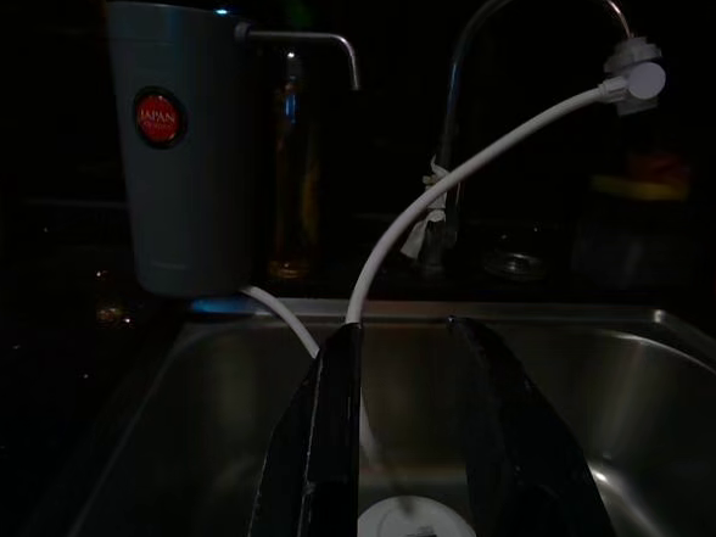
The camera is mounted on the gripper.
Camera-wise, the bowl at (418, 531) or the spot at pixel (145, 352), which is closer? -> The spot at pixel (145, 352)
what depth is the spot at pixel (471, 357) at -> 9.1 cm
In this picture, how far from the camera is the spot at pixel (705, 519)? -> 44.4 cm
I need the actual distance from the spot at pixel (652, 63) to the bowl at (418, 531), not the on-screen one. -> 46.0 cm
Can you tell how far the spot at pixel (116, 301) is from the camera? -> 44.7 cm
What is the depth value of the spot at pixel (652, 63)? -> 39.7 cm
